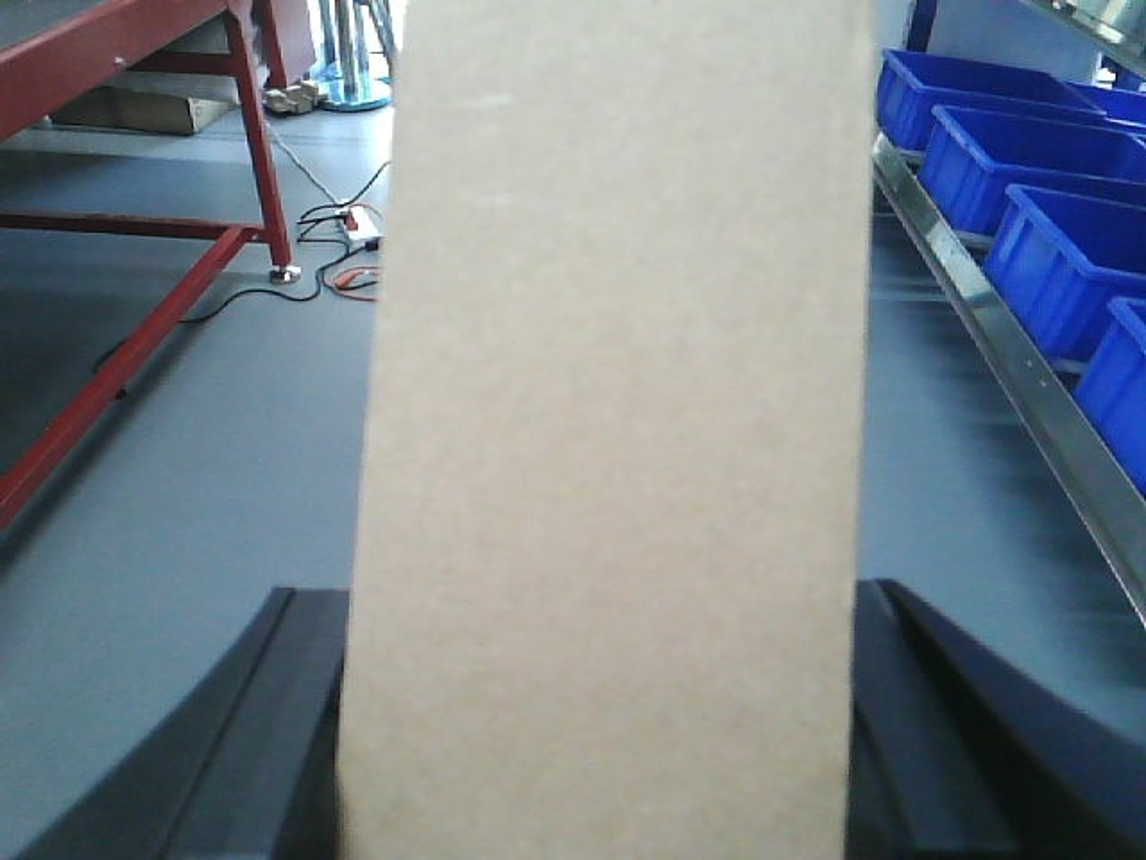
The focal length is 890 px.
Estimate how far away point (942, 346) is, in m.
2.13
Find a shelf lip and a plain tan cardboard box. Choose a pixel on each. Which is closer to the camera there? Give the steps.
Shelf lip: at (1003, 343), depth ≈ 157.3 cm
Plain tan cardboard box: at (609, 432), depth ≈ 7.9 cm
Depths: 7.9 < 157.3
Closer: plain tan cardboard box
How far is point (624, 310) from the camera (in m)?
0.08
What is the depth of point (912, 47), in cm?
246.4
